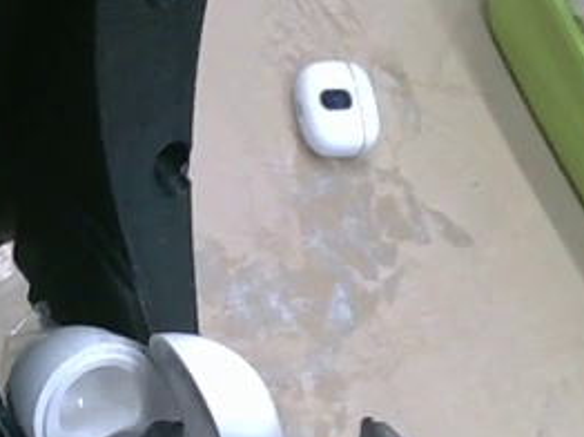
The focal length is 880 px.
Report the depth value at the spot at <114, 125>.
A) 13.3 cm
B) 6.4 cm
A
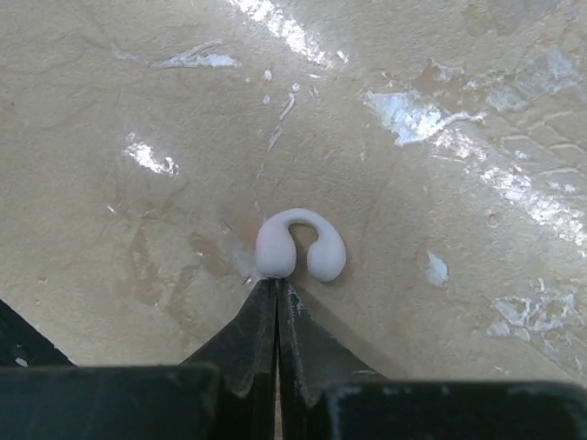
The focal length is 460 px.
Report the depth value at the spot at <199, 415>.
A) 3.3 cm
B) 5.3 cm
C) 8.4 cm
A
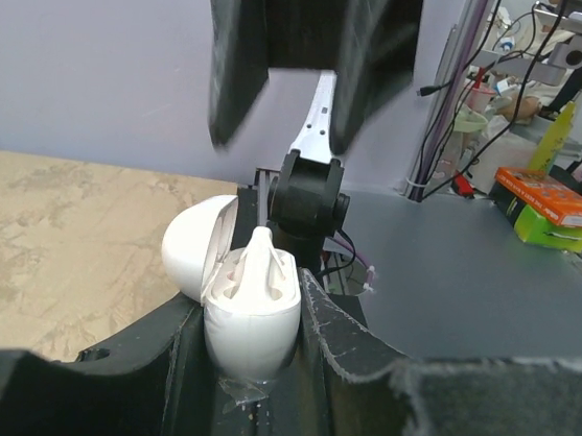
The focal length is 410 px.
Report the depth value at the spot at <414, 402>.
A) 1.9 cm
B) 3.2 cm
B
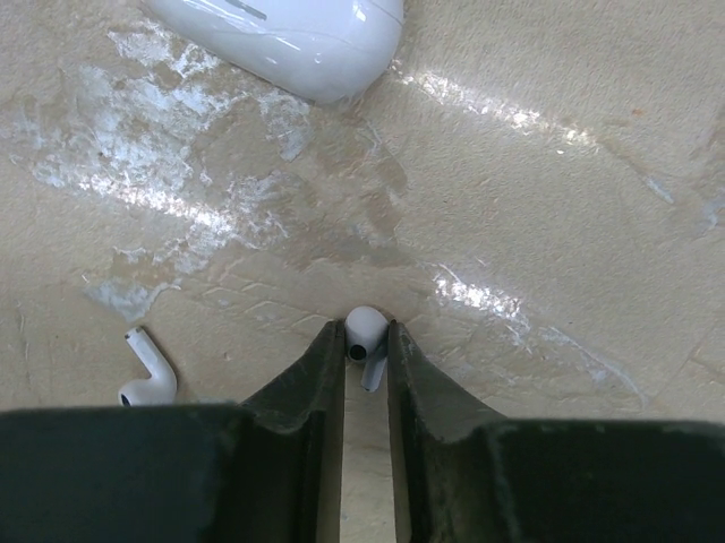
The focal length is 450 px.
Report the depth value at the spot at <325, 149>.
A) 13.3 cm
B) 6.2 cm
A
